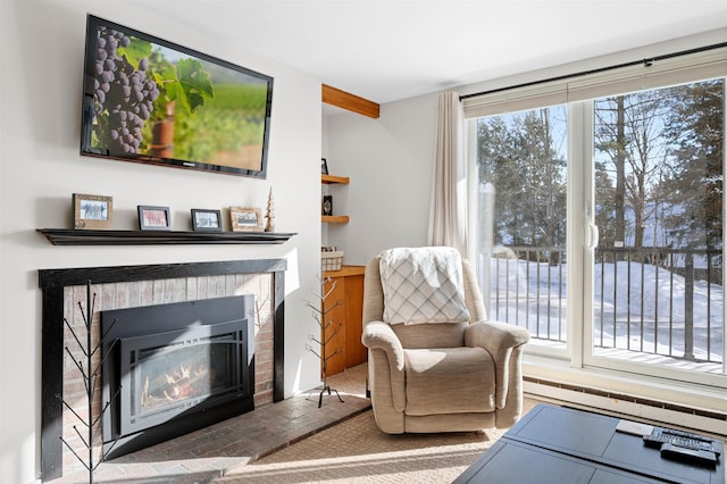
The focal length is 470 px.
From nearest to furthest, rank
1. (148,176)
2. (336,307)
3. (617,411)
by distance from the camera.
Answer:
1. (148,176)
2. (617,411)
3. (336,307)

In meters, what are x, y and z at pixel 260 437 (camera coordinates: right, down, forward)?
(-0.57, 1.09, 2.60)

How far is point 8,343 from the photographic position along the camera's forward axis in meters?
2.02

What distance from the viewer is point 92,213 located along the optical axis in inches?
88.7

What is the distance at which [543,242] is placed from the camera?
346 centimetres

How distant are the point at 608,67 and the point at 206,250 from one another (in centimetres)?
284

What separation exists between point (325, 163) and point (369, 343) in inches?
95.0

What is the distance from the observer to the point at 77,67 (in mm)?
2238

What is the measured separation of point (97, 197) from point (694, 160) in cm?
341

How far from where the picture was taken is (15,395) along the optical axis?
2043mm

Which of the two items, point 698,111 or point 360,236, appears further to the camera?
point 360,236

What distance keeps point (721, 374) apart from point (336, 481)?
239 cm

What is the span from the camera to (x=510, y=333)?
8.67ft

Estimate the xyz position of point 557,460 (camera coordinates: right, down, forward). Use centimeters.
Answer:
(67, 76, 163)

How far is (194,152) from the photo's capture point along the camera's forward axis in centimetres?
264

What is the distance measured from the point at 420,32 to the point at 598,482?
8.02ft

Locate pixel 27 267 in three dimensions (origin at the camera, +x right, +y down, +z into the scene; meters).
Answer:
(-1.50, 0.11, 2.08)

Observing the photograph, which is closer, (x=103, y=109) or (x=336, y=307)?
(x=103, y=109)

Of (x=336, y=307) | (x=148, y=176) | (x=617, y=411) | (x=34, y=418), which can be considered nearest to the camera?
(x=34, y=418)

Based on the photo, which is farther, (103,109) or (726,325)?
(726,325)

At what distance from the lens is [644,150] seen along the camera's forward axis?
3062 mm

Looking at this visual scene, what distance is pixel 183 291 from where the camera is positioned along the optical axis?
105 inches

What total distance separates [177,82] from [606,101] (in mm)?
2738
